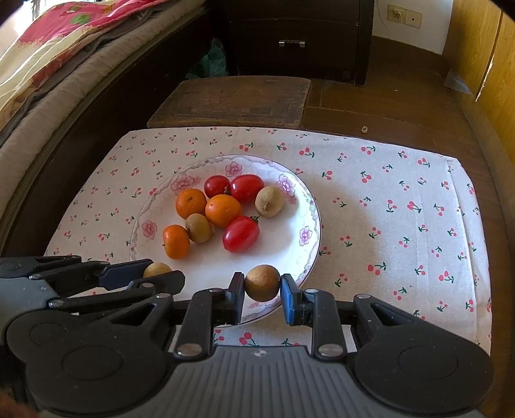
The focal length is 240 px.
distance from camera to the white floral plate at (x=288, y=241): 22.4 cm
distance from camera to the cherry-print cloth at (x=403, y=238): 21.6 cm
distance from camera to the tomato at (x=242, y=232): 21.6 cm
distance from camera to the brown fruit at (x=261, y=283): 13.5 cm
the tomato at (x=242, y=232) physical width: 3.9 cm
